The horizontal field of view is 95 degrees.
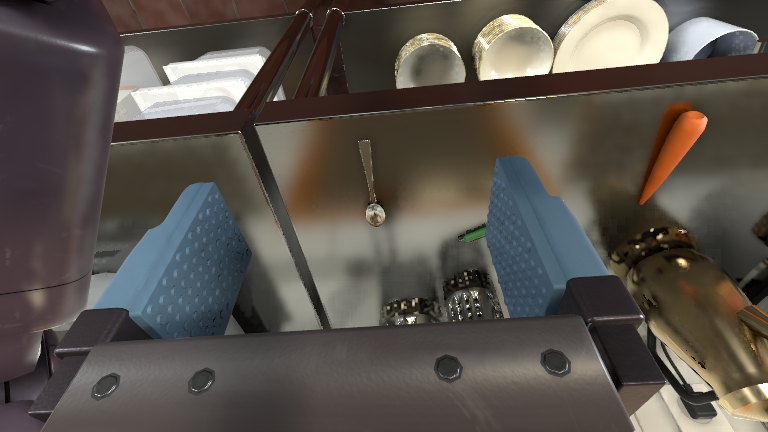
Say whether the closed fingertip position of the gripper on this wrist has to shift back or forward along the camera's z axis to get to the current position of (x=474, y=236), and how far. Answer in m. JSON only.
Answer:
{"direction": "forward", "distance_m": 0.347}

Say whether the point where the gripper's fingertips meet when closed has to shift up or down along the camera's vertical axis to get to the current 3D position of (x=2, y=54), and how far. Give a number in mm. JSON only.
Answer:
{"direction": "up", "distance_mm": 49}

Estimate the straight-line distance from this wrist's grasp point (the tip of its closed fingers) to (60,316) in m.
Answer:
0.182

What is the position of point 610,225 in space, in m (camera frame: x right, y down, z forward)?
(0.308, 0.013, 0.479)

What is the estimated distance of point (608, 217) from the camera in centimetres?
46.9

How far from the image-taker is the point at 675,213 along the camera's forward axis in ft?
1.527

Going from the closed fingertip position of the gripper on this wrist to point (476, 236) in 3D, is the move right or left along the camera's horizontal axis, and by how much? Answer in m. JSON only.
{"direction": "right", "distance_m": 0.134}

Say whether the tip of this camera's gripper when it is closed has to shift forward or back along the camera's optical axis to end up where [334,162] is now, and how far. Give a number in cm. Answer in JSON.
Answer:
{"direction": "forward", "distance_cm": 27.4}

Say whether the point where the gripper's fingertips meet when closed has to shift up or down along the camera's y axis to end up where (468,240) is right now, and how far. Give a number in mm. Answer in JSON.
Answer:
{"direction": "down", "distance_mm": 36}

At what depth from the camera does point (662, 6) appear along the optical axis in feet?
2.642

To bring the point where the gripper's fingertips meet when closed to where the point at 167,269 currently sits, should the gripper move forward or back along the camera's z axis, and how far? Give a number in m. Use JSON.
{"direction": "back", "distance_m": 0.037}

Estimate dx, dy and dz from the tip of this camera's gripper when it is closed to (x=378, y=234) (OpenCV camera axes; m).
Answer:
(0.001, 0.028, 0.355)

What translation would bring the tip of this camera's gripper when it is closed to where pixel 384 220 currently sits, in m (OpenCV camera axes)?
(0.010, 0.008, 0.330)

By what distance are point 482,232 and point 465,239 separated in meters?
0.025

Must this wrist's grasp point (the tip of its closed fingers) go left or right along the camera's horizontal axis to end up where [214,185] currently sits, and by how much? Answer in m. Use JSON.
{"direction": "left", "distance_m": 0.049}

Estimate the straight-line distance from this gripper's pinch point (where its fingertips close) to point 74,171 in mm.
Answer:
121

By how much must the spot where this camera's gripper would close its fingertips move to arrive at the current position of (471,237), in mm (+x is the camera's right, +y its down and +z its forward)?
(128, 31, 348)

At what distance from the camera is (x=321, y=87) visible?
1.661ft
